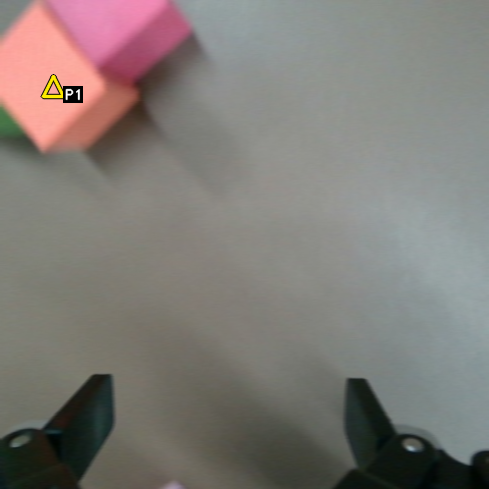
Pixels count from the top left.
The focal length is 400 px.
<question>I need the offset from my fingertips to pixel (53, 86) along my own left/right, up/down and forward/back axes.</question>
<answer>It's 0.113 m left, 0.154 m up and 0.088 m forward.</answer>
